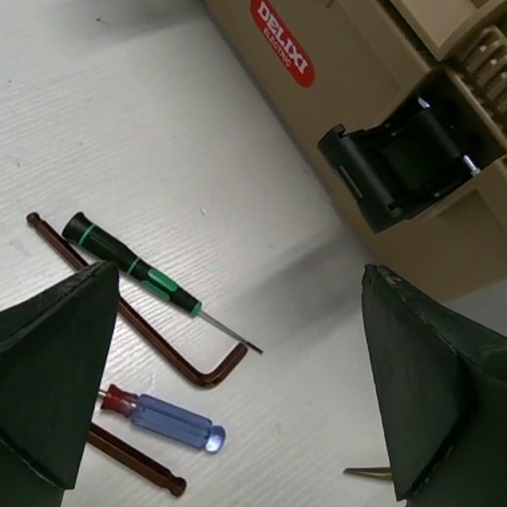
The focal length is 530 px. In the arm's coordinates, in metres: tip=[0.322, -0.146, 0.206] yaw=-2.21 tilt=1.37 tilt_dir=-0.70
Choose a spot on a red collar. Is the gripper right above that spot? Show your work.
Red collar: pixel (118, 400)
Where the gripper would land: (155, 386)
Offset right in the picture ≈ -0.022 m
Offset up in the picture ≈ -0.011 m
Picture right, in the arm's axes = (cos(yaw), sin(yaw)) = (cos(-2.21), sin(-2.21)) = (-0.597, -0.803)
Picture up, in the arm's axes = (-sin(yaw), cos(yaw)) = (0.803, -0.597)
Move = offset right × picture right + offset up × picture up = -0.022 × (-0.597, -0.803) + (-0.011) × (0.803, -0.597) = (0.004, 0.024) m
Goal = tip + move = (0.322, -0.146) + (0.004, 0.024) = (0.326, -0.122) m
Distance to move = √(0.004² + 0.024²) = 0.024 m
Lined up (within 0.02 m)? 0.024 ≥ 0.02, so no
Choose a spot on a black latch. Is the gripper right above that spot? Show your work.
Black latch: pixel (393, 165)
Where the gripper would land: (155, 386)
Offset right in the picture ≈ 0.085 m
Offset up in the picture ≈ 0.080 m
Picture right, in the arm's axes = (cos(yaw), sin(yaw)) = (cos(-2.21), sin(-2.21)) = (-0.597, -0.803)
Picture up, in the arm's axes = (-sin(yaw), cos(yaw)) = (0.803, -0.597)
Move = offset right × picture right + offset up × picture up = 0.085 × (-0.597, -0.803) + 0.080 × (0.803, -0.597) = (0.013, -0.116) m
Goal = tip + move = (0.322, -0.146) + (0.013, -0.116) = (0.335, -0.262) m
Distance to move = √(0.013² + (-0.116)²) = 0.117 m
Lined up (within 0.02 m)? 0.117 ≥ 0.02, so no
